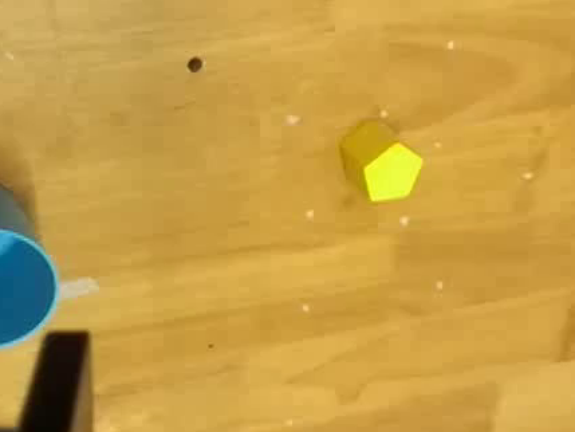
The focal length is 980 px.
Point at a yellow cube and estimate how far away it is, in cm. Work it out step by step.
Pixel: (384, 164)
Edge pixels: (349, 132), (409, 192)
Size in the image = √((409 - 349)² + (192 - 132)²) = 85 px
Physical size ≈ 5.5 cm
Distance = focal length · physical size / size in the image = 980 · 5.5 / 85 = 63.4 cm
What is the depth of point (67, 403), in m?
0.130
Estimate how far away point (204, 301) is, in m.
0.684
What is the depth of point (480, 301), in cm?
75.0
